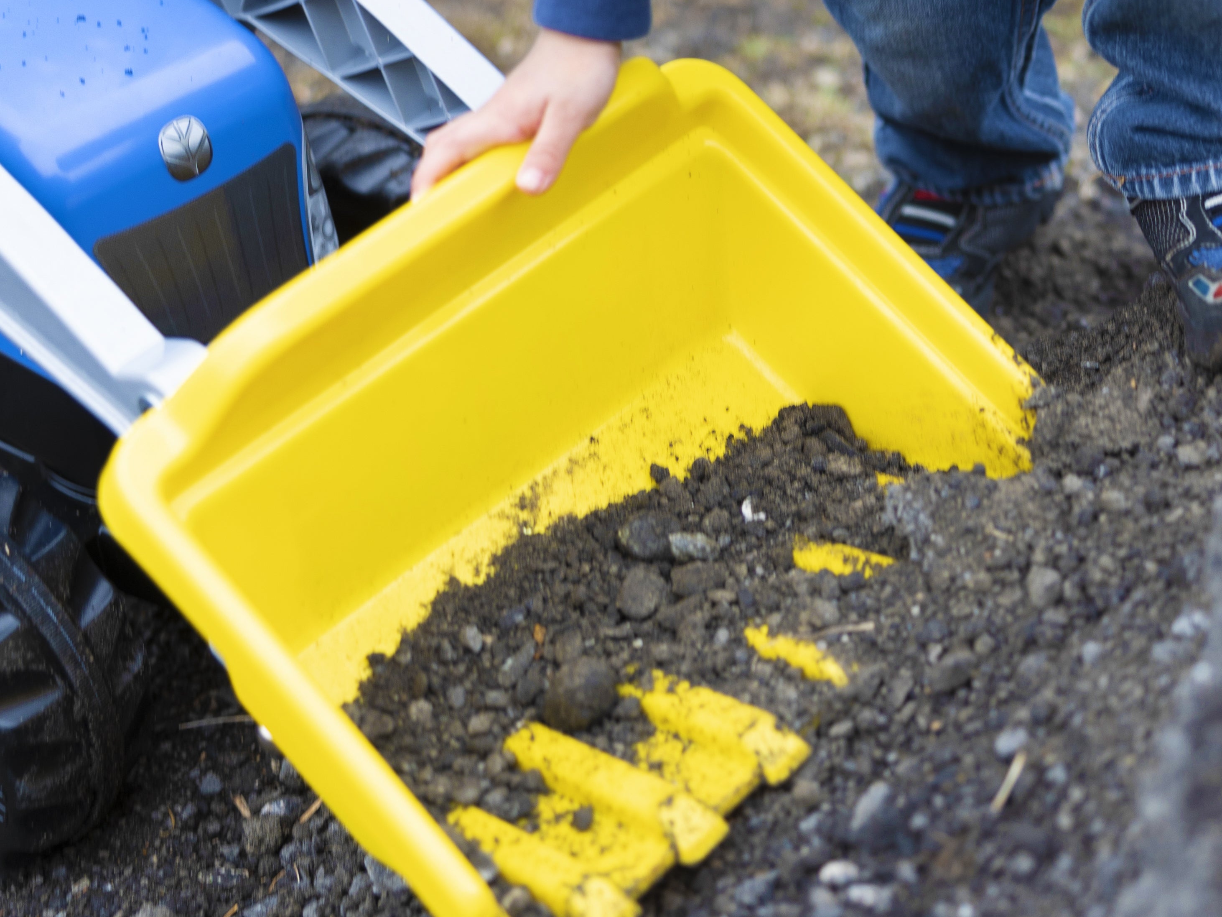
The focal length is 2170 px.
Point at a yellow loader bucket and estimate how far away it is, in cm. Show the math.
Pixel: (535, 435)
Endpoints: (238, 686), (848, 191)
Apparent span = sqrt((848 - 238)^2 + (686 - 191)^2) = 786 px
Real span: about 36.4 cm
Distance from the camera = focal length * real span / apparent span = 2170 * 36.4 / 786 = 100.5 cm
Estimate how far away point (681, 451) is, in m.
1.075
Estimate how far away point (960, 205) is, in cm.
127.7
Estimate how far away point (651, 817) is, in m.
0.895
